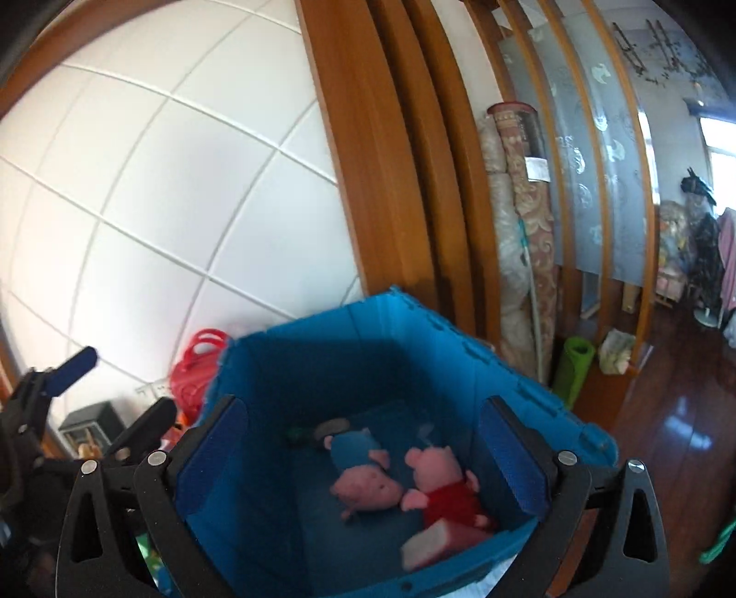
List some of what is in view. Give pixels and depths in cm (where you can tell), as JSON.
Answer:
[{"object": "pale block", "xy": [433, 545]}, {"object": "blue crate", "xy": [257, 368], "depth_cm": 61.0}, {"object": "crate stand rolled carpets", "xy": [520, 238], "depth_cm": 89.6}]

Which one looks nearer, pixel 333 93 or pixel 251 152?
pixel 333 93

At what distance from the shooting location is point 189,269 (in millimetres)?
693

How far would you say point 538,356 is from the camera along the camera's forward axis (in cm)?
103.3

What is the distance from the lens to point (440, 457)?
1.372ft

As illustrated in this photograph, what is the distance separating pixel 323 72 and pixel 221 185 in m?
0.426

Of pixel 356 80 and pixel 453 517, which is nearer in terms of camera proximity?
pixel 453 517

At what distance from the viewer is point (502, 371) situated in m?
0.293

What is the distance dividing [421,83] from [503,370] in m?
0.808

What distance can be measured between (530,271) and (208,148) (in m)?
1.132

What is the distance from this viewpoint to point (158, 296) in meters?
0.673

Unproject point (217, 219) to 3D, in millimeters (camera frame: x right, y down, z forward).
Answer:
(-403, -264, 687)

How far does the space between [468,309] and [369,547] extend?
756 mm

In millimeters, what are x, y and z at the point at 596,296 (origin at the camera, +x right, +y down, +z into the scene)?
(1121, -85, 1012)

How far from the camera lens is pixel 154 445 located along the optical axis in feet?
0.335

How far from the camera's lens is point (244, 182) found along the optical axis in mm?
685

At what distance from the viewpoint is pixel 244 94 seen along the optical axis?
59.1 cm

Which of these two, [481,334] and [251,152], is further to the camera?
[481,334]
